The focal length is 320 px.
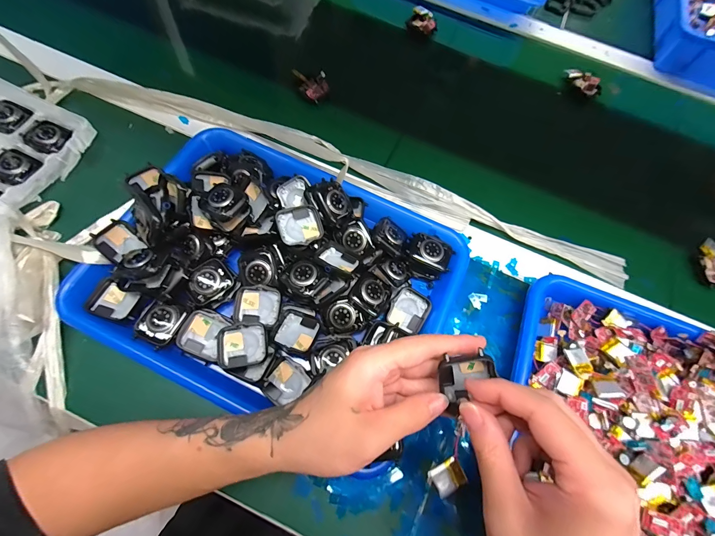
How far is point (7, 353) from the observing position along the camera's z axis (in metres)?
0.276

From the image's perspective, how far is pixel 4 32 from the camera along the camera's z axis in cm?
43.7

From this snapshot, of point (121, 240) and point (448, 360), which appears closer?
point (448, 360)

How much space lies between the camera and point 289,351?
0.955 ft

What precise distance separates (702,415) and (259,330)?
38.3 centimetres

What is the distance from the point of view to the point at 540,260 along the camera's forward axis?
0.369m

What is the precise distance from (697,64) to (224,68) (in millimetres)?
1041

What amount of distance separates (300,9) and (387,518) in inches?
35.77

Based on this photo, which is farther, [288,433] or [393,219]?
[393,219]

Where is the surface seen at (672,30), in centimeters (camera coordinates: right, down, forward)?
(47.9, -36.2, 48.9)

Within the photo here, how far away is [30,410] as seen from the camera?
0.286 meters

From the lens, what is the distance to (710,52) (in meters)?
0.466

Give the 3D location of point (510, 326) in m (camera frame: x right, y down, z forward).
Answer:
(0.161, 0.061, 0.337)

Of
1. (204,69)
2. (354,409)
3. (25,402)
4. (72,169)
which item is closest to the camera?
(354,409)

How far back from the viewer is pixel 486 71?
91.0cm

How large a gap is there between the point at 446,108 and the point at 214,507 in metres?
1.101

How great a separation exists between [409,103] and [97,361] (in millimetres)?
1017

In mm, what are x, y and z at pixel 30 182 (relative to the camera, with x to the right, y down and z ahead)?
(-348, -91, 341)

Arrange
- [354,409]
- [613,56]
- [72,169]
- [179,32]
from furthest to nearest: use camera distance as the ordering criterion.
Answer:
[179,32] → [613,56] → [72,169] → [354,409]

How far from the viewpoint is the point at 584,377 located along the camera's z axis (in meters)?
0.276

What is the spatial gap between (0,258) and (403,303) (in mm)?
383

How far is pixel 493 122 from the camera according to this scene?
3.219 feet

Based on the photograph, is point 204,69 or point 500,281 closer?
point 500,281
